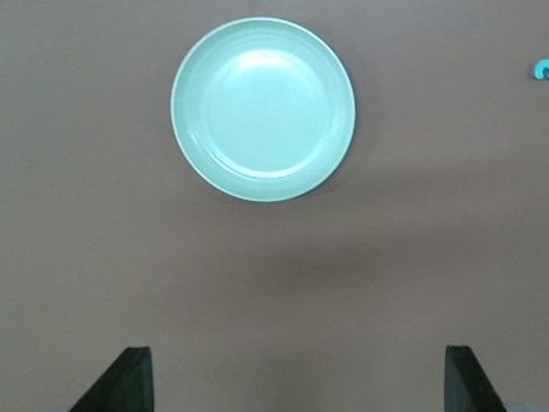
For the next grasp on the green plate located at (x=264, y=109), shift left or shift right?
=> Left
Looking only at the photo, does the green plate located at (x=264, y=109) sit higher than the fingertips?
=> Yes
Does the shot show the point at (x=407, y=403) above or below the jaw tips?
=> Below
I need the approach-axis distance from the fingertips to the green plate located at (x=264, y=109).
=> About 0.393 m
